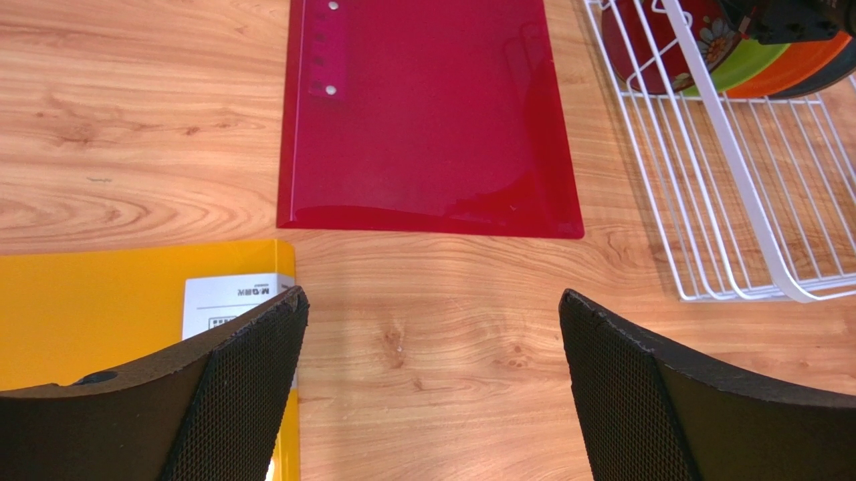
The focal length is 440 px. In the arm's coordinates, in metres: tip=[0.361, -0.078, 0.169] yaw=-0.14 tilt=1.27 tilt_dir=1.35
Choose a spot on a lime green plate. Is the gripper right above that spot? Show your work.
Lime green plate: pixel (753, 55)
Spot straight below the gripper: (377, 359)
Error right in the image ~ 0.285 m
Error up in the image ~ 0.242 m
Image right, in the arm's axes = (cos(yaw), sin(yaw)) = (cos(-0.14), sin(-0.14)) = (0.990, -0.140)
Image up, in the arm's axes = (-sin(yaw), cos(yaw)) = (0.140, 0.990)
Move = error right * image right + error up * image up = 0.285 * (0.990, -0.140) + 0.242 * (0.140, 0.990) = (0.316, 0.200) m
Goal = tip + move = (0.361, -0.078) + (0.316, 0.200) = (0.677, 0.122) m
Distance to move = sqrt(0.316**2 + 0.200**2) = 0.374 m
Lined up (within 0.02 m)? 0.374 >= 0.02, so no
